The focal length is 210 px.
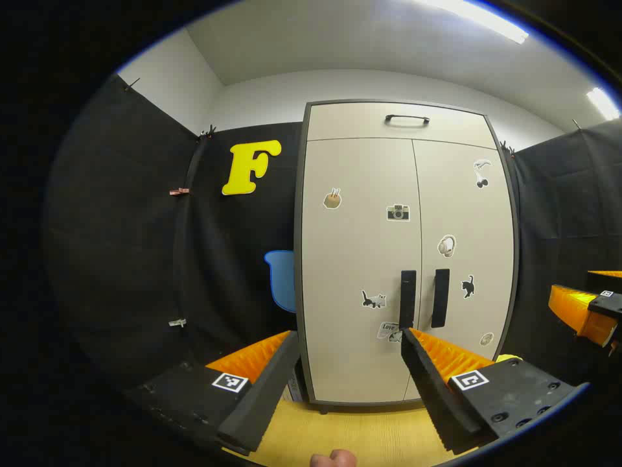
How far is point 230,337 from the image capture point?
2.994 feet

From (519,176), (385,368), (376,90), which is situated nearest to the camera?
(385,368)

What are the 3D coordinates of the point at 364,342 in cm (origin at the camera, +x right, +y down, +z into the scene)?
(11.4, 28.8, 41.1)

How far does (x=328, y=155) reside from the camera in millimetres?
462

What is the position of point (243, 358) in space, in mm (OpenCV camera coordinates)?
(-46, 85, 102)

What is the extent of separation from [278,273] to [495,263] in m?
0.81

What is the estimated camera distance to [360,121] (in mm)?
455

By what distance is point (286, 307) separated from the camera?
2.896 ft

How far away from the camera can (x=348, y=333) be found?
0.42 meters

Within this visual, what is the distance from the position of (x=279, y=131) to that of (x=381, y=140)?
72.0 centimetres

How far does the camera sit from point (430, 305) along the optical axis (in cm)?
37.9

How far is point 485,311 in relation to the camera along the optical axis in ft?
1.12

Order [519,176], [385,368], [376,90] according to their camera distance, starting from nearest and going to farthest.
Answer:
[385,368] < [519,176] < [376,90]

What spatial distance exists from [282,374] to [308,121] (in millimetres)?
583

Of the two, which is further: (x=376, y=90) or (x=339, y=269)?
(x=376, y=90)

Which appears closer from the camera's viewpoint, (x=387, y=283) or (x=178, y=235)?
(x=387, y=283)

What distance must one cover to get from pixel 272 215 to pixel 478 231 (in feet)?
2.61

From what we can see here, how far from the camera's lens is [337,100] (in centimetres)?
47.9

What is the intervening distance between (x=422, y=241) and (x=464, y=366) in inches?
14.79

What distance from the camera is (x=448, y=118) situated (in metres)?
0.40

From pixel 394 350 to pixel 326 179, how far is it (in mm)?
487

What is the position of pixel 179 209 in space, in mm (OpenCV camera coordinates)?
(-691, -141, 913)

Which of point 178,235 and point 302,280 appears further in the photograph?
point 178,235
